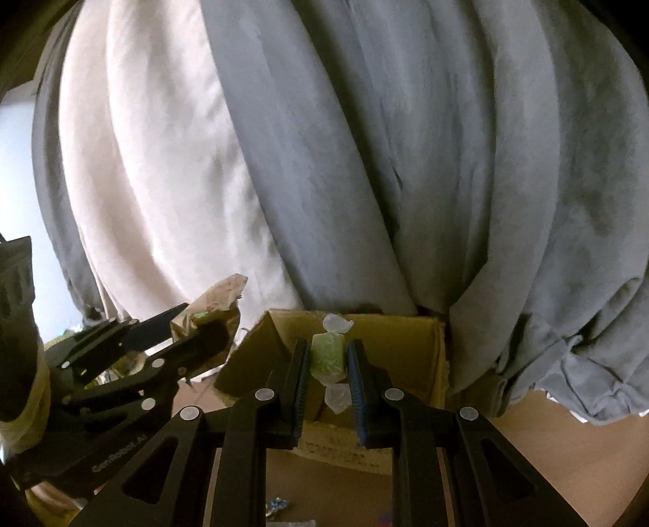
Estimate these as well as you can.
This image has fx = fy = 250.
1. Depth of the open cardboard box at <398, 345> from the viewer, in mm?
Estimated at 294 mm.
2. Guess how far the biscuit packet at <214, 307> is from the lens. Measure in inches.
5.2 in or so.
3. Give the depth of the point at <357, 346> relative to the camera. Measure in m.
Roughly 0.109 m from the viewpoint.
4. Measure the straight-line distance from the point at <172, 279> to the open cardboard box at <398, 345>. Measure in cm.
approx 37.6 cm
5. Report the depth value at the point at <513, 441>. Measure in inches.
It's 8.3 in away.
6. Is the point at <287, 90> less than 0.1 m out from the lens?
No.
